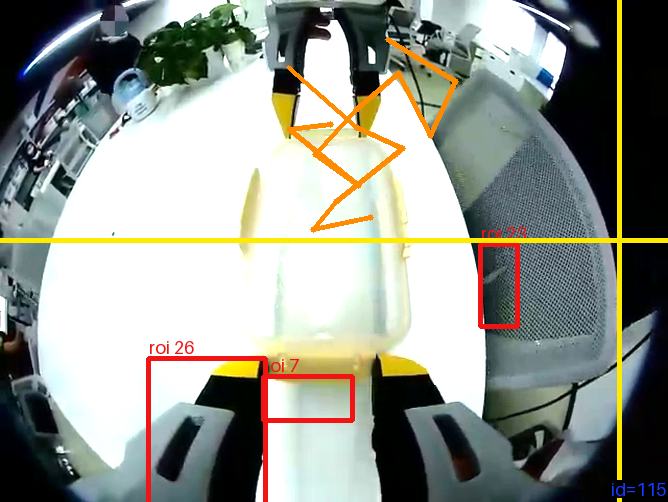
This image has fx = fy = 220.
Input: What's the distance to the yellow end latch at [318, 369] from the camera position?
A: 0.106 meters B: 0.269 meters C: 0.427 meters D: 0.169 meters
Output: A: 0.106 meters
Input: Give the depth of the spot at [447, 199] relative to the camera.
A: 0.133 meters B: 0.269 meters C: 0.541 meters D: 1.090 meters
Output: B: 0.269 meters
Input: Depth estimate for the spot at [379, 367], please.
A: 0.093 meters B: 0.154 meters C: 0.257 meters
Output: A: 0.093 meters
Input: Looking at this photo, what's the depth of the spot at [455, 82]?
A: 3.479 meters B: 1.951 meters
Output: B: 1.951 meters
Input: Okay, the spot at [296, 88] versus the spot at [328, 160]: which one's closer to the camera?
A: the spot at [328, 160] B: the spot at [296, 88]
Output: B: the spot at [296, 88]
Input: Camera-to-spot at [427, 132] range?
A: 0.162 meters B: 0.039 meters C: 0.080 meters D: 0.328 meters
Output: D: 0.328 meters
